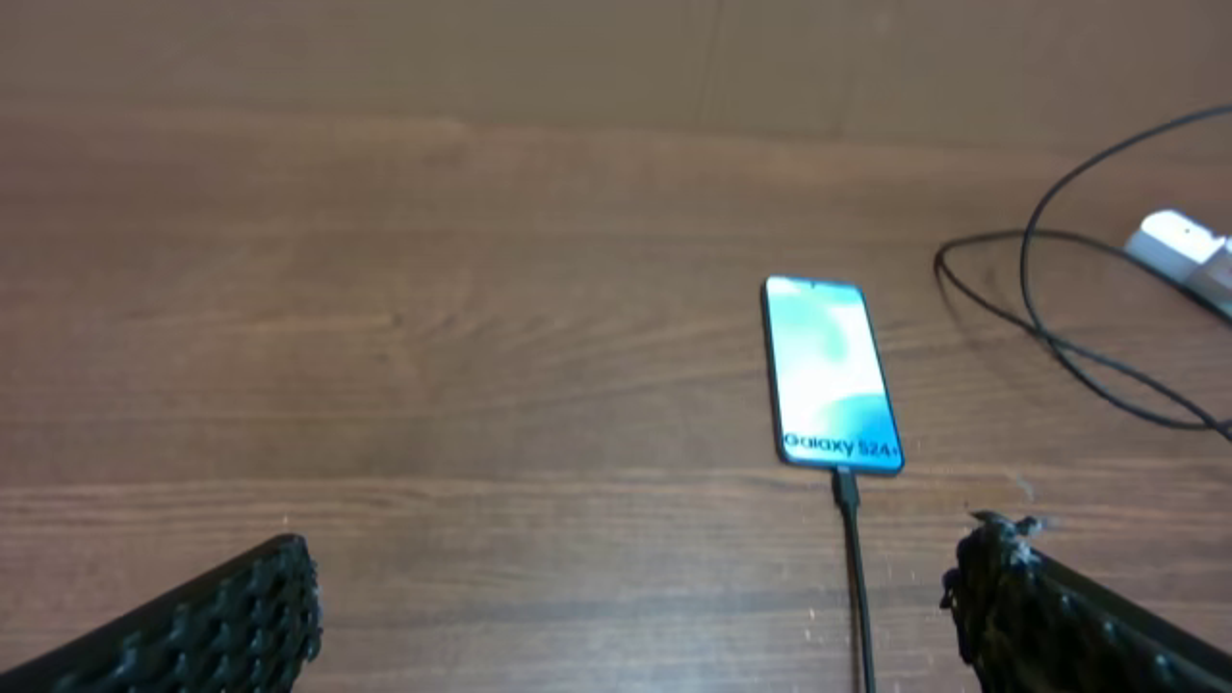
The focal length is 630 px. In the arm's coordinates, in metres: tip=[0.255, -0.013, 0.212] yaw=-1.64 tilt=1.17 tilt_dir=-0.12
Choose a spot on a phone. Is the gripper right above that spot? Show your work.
Phone: pixel (836, 430)
Spot straight below the gripper: below the picture
Gap right in the picture ≈ 0.163 m
Gap up in the picture ≈ 0.177 m
Picture right, in the arm's axes = (cos(yaw), sin(yaw)) = (cos(-1.64), sin(-1.64)) = (-0.069, -0.998)
Picture up, in the arm's axes = (-sin(yaw), cos(yaw)) = (0.998, -0.069)
Move = gap right × picture right + gap up × picture up = 0.163 × (-0.069, -0.998) + 0.177 × (0.998, -0.069) = (0.165, -0.175) m
New position = tip + move = (0.255, -0.013) + (0.165, -0.175) = (0.420, -0.188) m
Distance to move = √(0.165² + (-0.175)²) = 0.241 m
Lined up (within 0.02 m)? 0.241 ≥ 0.02, so no
